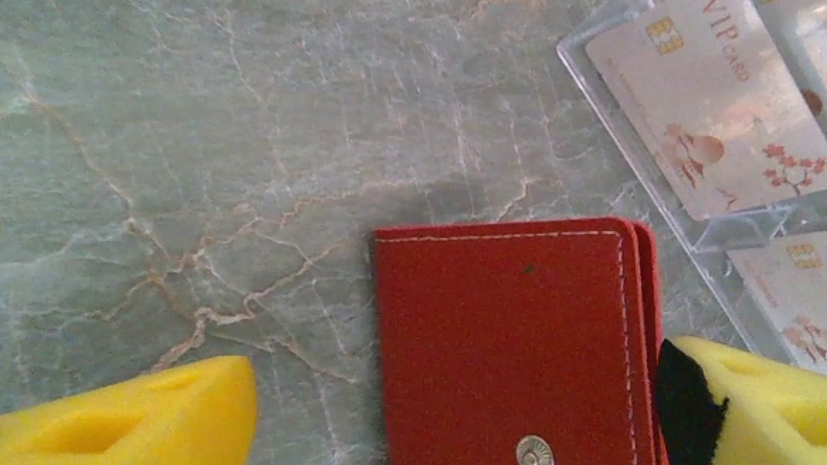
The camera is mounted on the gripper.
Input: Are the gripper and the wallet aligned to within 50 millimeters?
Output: Yes
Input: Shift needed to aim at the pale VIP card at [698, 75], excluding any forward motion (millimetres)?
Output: Right 84 millimeters, up 15 millimeters
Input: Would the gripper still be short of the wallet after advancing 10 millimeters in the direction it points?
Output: Yes
